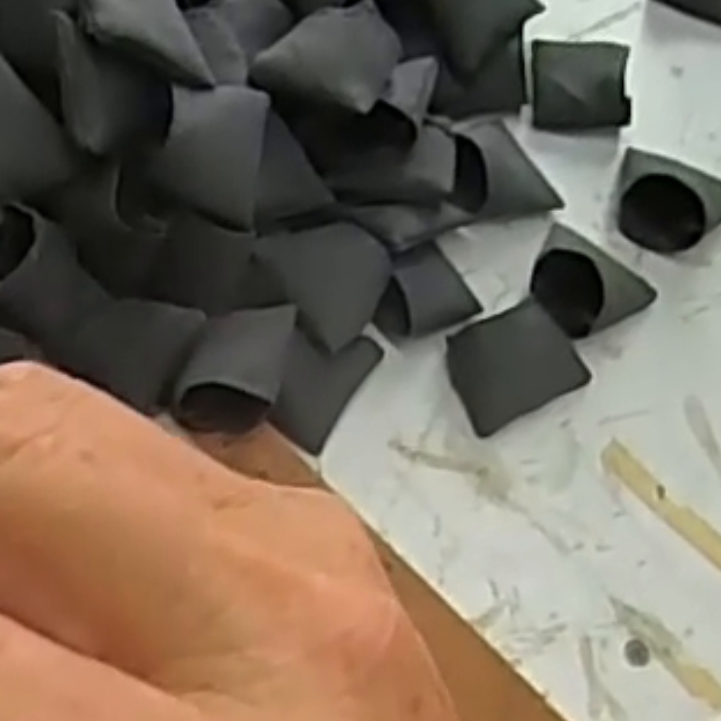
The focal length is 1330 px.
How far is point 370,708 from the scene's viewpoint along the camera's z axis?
5.18 inches

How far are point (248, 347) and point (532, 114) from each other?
167 mm

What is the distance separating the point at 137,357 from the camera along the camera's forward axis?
1.347 ft

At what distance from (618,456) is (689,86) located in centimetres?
16.0

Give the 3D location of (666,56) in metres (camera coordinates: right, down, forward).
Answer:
(0.117, -0.117, 0.522)

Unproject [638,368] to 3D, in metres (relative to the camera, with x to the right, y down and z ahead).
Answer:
(0.093, 0.003, 0.454)

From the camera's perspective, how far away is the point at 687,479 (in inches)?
17.28

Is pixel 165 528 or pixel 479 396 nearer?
pixel 165 528

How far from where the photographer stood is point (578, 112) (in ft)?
1.601

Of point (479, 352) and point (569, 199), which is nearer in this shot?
point (479, 352)

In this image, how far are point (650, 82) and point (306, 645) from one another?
0.422 meters

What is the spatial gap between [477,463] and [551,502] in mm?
26

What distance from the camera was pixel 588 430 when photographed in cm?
44.1

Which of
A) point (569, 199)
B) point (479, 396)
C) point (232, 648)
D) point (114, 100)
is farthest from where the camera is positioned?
point (569, 199)

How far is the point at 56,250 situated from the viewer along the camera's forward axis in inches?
15.64

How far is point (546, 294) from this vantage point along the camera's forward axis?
44.7 cm

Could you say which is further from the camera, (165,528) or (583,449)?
(583,449)

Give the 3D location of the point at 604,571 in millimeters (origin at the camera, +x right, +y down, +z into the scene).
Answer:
(75, 66, 419)

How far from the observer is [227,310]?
0.418m

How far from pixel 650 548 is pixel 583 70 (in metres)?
0.180

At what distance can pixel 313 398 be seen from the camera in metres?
0.422

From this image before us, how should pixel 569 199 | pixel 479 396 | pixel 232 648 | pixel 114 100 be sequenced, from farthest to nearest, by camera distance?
1. pixel 569 199
2. pixel 479 396
3. pixel 114 100
4. pixel 232 648

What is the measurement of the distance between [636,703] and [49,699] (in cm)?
30.8
